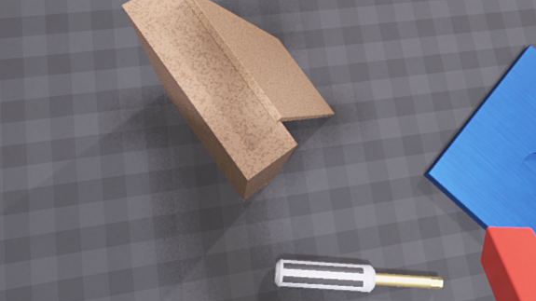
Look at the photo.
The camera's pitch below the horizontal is 81°.
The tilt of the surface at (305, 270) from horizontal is 10°.
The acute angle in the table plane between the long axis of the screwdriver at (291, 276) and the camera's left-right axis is 5°.
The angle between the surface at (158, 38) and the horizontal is 0°.
